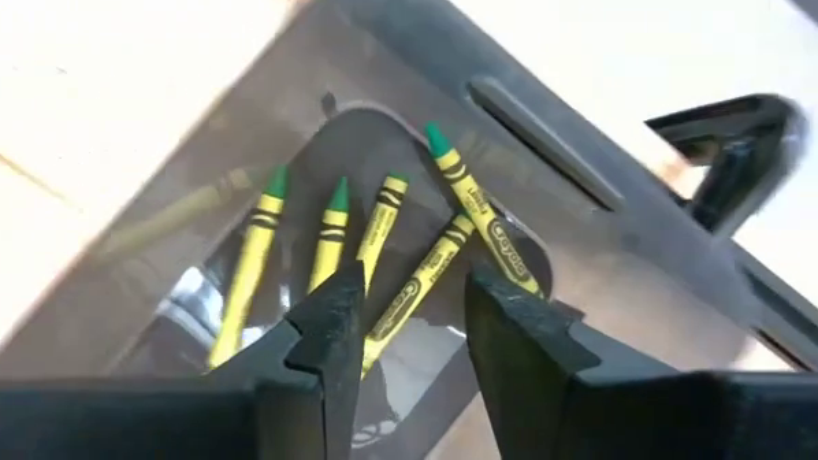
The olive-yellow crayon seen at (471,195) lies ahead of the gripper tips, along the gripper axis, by 8 cm.
